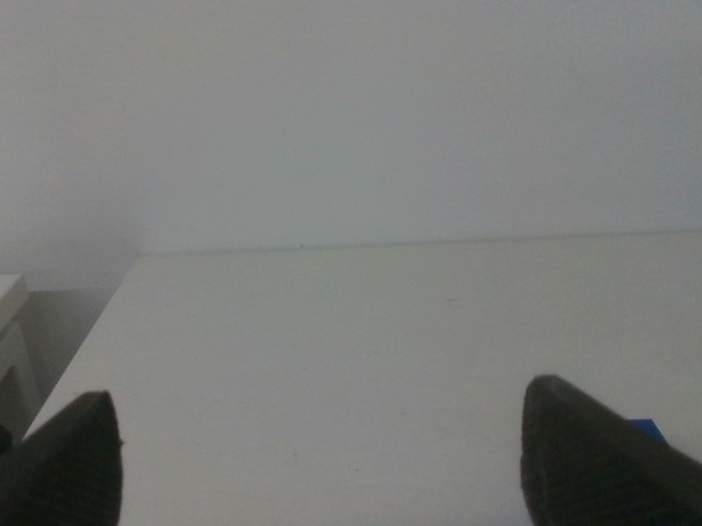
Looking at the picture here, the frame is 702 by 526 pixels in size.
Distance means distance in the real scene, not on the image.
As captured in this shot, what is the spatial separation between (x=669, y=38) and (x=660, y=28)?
0.012 metres

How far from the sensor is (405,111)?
58.5 cm

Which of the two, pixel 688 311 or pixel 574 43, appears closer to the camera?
pixel 688 311

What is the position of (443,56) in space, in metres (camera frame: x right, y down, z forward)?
(0.078, -0.174, 0.564)

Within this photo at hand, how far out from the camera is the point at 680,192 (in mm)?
619

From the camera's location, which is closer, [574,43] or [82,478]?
[82,478]

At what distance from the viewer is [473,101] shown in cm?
58.1

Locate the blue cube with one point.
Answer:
[650,433]

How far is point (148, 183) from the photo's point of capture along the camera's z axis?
0.614 m

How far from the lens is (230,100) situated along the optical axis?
1.903 feet

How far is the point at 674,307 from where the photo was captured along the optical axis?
20.20 inches

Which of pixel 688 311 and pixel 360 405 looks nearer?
pixel 360 405

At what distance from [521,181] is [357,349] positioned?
0.243 metres

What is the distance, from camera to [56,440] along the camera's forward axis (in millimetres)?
92

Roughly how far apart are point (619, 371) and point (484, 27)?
0.295 meters

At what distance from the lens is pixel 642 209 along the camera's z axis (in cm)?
62.6

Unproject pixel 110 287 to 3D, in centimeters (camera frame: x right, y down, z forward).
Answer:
(-24.5, 2.5, 66.4)

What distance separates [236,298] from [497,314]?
0.217 metres
